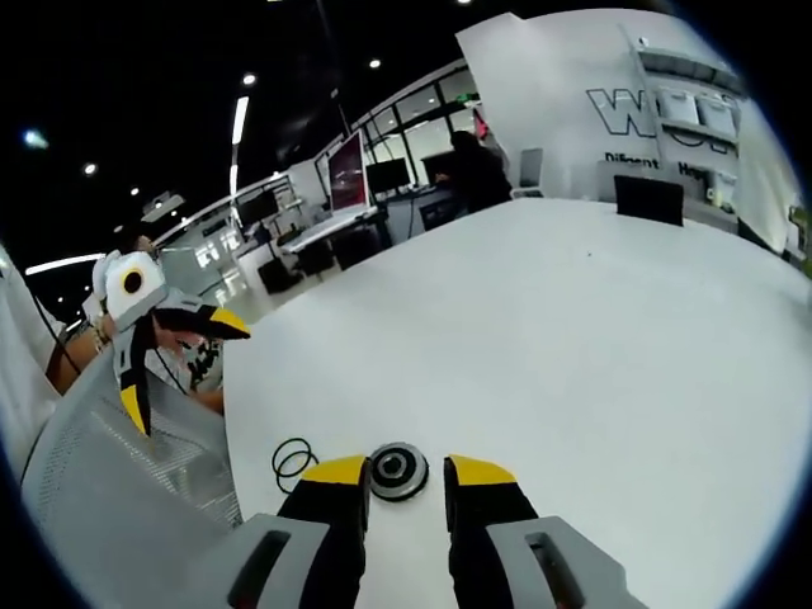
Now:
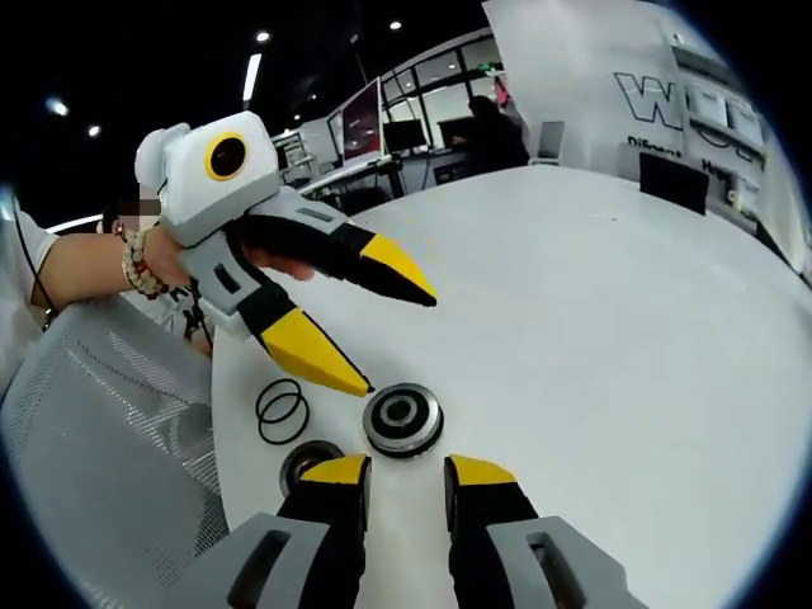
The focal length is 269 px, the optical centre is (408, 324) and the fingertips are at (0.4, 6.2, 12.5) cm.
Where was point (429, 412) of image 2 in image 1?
[416, 466]
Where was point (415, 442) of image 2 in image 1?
[407, 488]
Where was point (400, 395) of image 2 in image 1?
[392, 453]
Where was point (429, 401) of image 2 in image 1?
[416, 457]
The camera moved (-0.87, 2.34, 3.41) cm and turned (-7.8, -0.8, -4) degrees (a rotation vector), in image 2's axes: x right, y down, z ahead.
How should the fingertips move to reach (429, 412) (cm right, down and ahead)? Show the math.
Match in image 1: (416, 466)
Lens distortion: small
Without the rotation = (416, 466) rotated by (7.8, 0.8, 4) degrees = (411, 422)
Parallax in x = 411 − 429 = -18 px
Pixels from centre = 411 − 408 = 3 px
Depth = (focal length × move right − pixels from centre × move ahead) / parallax = (269 × (-0.87) − 3 × 3.41) / (-18) = (-234.03 − 10.23) / (-18) = -244.26 / (-18) = 13.6 cm
Right of the camera ≈ 1.1 cm
Down from the camera ≈ 4.7 cm
Offset = (right, down, depth) − fingertips = (1.1, 4.7, 13.6) − (0.4, 6.2, 12.5) = (0.7, -1.5, 1.1) cm
Would the fingertips close on that exact spot? maybe
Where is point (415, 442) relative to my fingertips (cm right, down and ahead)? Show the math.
Match in image 1: (407, 488)
Lens distortion: too large to triangulate
Estimated depth ≈ 12.1 cm
Right of the camera ≈ 0.3 cm
Down from the camera ≈ 5.7 cm
Offset = (right, down, depth) − fingertips = (0.3, 5.7, 12.1) − (0.4, 6.2, 12.5) = (-0.1, -0.5, -0.4) cm
Would the fingertips close on that exact spot? yes
